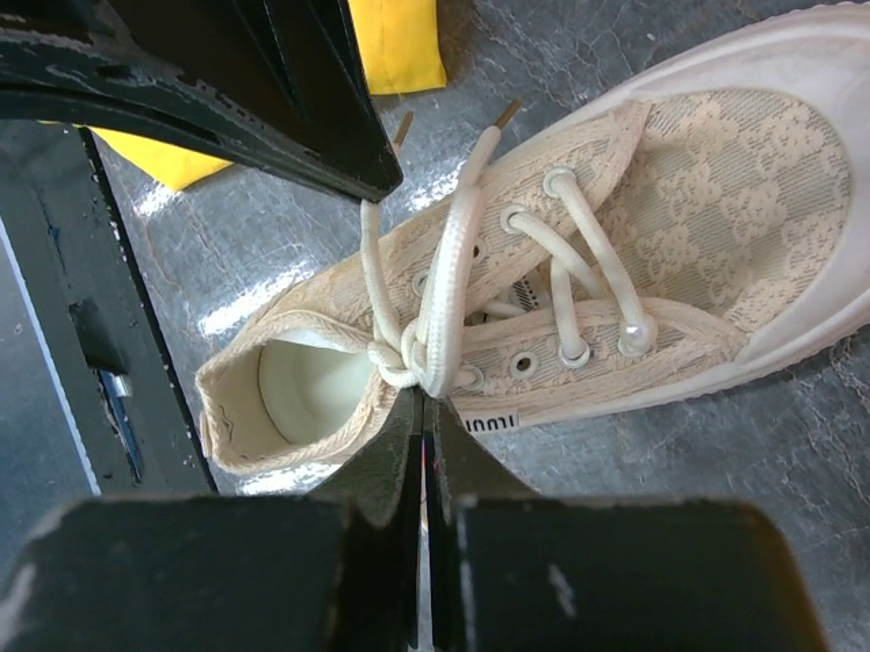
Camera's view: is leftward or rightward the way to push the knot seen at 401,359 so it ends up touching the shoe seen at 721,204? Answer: rightward
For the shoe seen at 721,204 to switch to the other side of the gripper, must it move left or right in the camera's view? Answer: left
